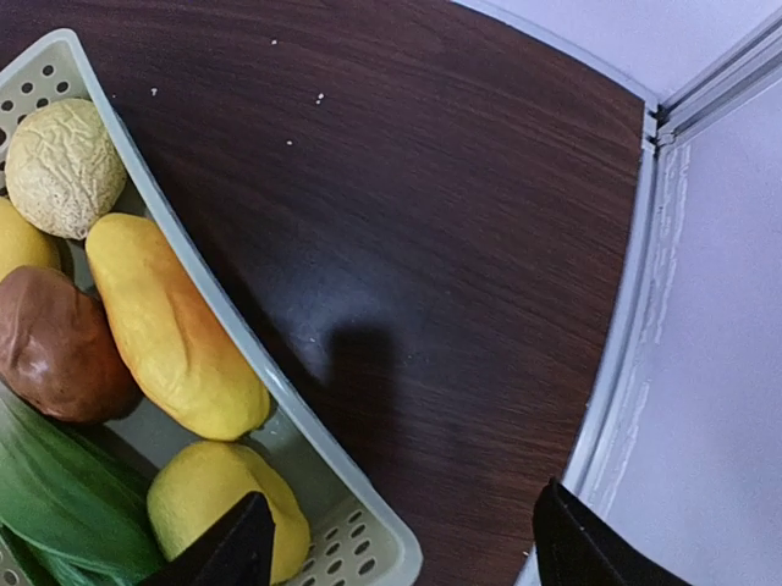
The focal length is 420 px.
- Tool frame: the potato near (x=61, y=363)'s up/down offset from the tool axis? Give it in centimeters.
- up: 0.8 cm
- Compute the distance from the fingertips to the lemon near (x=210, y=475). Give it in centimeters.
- approx. 8.6 cm
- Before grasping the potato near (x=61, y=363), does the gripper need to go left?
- yep
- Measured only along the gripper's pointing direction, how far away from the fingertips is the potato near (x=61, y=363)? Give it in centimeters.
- approx. 4.4 cm
